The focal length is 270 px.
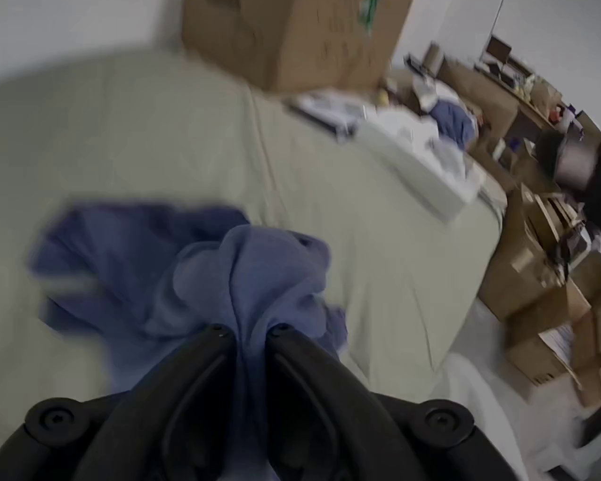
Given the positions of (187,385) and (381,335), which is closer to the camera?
(187,385)

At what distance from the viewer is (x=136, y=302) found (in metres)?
0.184

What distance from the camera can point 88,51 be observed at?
52.2 centimetres

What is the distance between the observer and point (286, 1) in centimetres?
41.0

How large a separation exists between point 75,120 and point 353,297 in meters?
0.536

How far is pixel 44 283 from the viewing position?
18.1 centimetres

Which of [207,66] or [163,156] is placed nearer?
[163,156]

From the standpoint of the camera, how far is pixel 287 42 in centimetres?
48.0

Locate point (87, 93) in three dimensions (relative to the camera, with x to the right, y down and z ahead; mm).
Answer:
(-446, -304, 379)

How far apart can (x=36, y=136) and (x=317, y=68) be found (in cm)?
66.0

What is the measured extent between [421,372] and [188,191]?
0.363 metres

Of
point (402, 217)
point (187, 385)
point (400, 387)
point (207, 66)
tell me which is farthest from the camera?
point (207, 66)

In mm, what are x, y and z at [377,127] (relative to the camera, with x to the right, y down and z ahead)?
(162, -220, 501)

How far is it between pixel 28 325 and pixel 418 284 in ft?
1.487

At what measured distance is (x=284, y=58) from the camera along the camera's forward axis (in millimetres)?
512

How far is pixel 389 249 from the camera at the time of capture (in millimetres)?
373

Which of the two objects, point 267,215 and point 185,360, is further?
point 267,215

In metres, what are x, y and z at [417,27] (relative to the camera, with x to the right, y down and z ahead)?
(1.028, -1.596, 1.544)

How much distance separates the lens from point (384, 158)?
51.6 cm

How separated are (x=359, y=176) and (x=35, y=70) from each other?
938 mm

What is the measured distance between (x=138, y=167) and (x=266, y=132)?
9.43 inches

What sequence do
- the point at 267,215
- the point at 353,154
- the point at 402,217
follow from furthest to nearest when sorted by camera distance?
1. the point at 353,154
2. the point at 402,217
3. the point at 267,215

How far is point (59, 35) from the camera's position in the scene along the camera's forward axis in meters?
0.416
